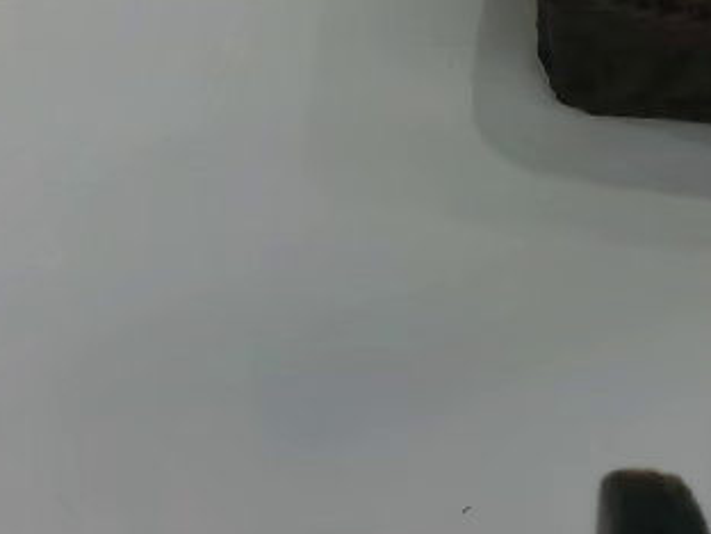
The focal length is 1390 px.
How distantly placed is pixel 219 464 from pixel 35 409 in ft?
0.233

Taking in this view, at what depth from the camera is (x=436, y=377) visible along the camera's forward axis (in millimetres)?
513

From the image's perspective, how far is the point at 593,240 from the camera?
53.3 cm

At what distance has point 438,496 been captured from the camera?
49.4cm

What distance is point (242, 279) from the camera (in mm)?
533

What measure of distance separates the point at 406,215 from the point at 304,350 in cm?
6.8

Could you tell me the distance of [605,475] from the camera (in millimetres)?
494

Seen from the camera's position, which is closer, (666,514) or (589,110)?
(666,514)

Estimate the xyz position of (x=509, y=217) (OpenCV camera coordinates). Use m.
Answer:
(0.060, -0.019, 0.539)

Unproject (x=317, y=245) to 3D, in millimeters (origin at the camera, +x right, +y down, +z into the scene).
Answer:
(-14, -8, 537)

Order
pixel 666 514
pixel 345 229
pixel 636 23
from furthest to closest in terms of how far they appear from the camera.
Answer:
pixel 345 229, pixel 636 23, pixel 666 514

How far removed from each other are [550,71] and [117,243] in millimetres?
179

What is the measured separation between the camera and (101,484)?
50.2 centimetres

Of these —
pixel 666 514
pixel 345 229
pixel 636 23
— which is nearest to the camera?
pixel 666 514

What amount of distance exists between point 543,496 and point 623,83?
0.153 m

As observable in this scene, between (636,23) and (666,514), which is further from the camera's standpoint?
(636,23)

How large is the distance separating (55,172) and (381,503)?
0.186m

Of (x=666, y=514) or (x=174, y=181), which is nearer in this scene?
(x=666, y=514)

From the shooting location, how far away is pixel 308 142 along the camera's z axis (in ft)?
1.826

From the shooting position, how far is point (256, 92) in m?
0.567

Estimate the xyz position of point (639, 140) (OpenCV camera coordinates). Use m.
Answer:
(0.113, -0.050, 0.550)

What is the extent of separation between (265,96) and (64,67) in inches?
3.28

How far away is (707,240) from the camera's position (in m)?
0.531
